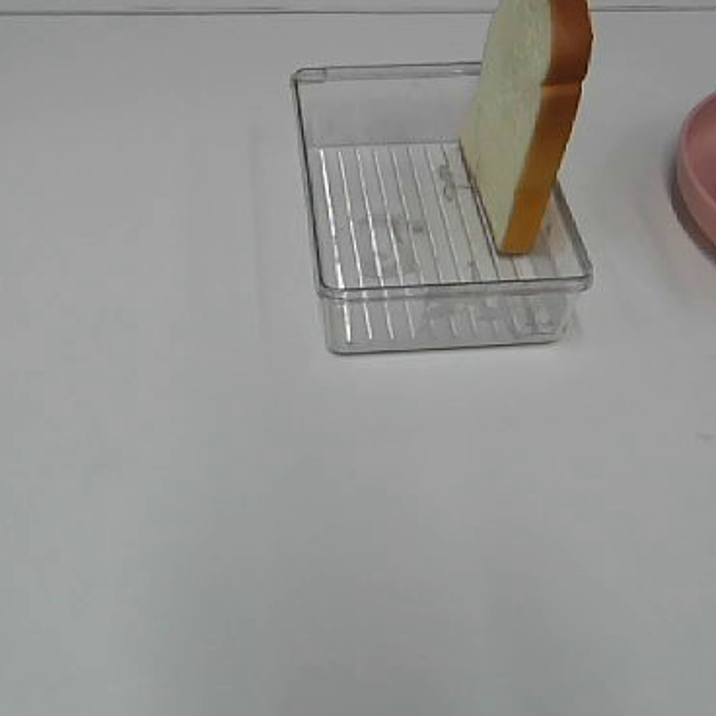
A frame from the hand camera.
**From the jaws, how far left or right is the bread slice @ x=536, y=57?**
Right by 9.4 cm.

**How far forward, along the gripper's axis, is the bread slice @ x=536, y=57 from the tips of the jaws?**
Approx. 38.6 cm.

